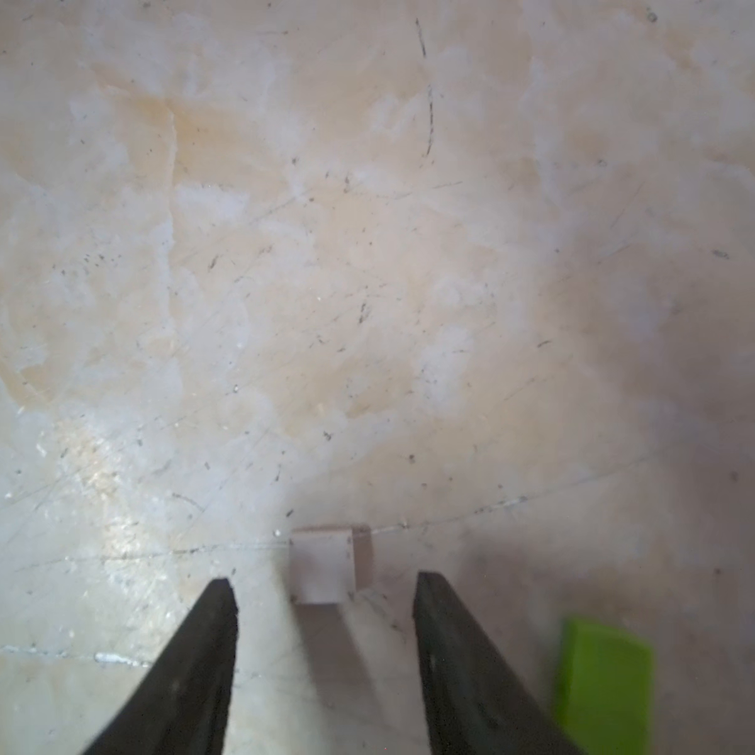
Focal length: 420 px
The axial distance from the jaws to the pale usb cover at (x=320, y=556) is 0.02 meters.
